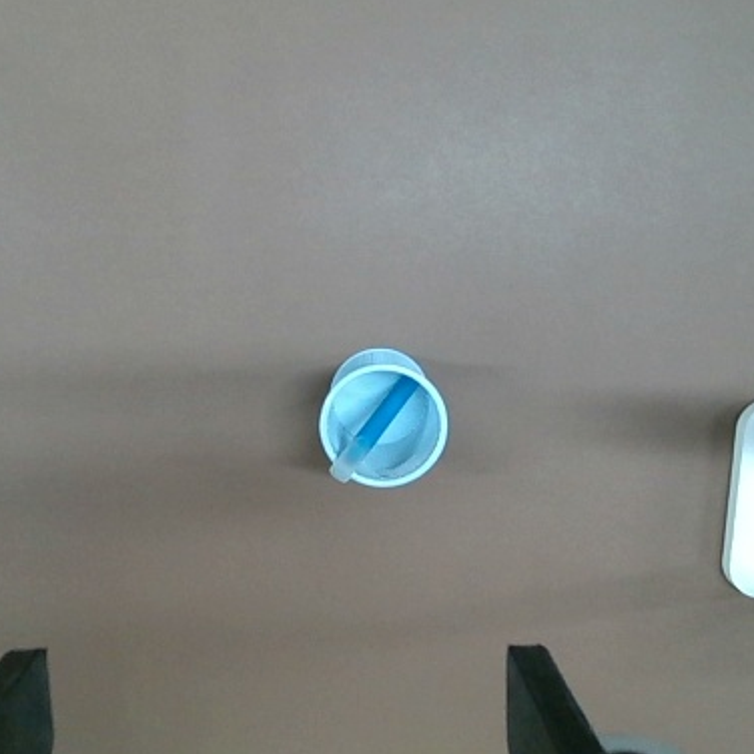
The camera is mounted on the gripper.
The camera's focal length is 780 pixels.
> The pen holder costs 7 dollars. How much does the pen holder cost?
7 dollars
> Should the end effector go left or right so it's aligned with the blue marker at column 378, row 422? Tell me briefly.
My answer: right.
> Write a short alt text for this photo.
Overhead view of a pale cup holding a blue pen-like stick on a plain brownish-grey surface, with dark gripper fingers at the bottom edge.
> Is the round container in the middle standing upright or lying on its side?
The container is standing upright with its open top facing the camera.
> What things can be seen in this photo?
There is a pale round cup, a blue pen-like stick with a pale end, part of a white rounded object at the right edge, a bit of a pale object at the bottom edge, and two dark gripper fingers.
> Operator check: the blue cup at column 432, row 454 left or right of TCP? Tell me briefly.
Right, that's it.
